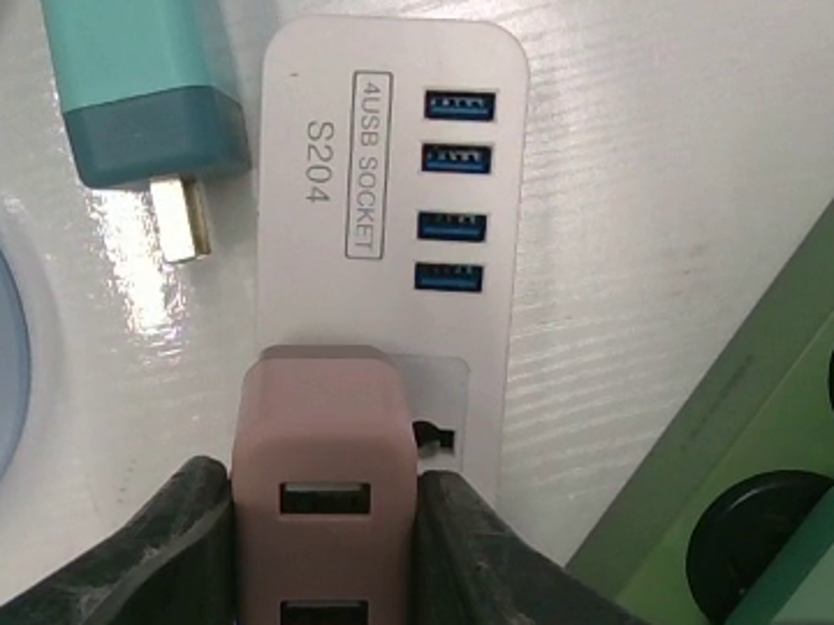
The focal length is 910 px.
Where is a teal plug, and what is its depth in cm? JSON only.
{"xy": [144, 70], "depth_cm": 15.3}
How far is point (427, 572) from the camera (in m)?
0.124
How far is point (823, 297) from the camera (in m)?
0.172
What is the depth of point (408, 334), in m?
0.171
